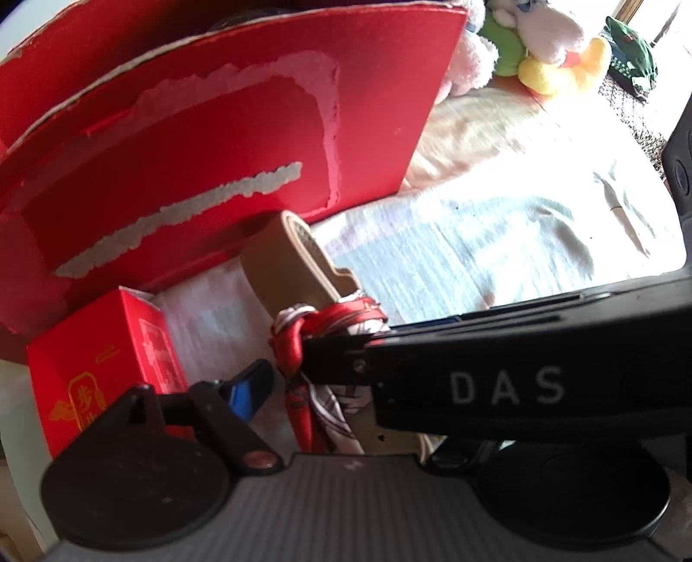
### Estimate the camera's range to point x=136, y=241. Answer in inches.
4.4 inches or so.

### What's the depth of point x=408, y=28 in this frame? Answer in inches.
The depth is 3.2 inches.

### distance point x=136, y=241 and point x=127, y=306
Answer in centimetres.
Close to 3.1 centimetres.

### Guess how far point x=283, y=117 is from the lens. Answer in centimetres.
About 9.8 centimetres from the camera.

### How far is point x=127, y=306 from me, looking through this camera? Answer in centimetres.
The camera is 11.9 centimetres from point x=127, y=306.

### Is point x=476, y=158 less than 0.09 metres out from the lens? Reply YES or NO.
NO

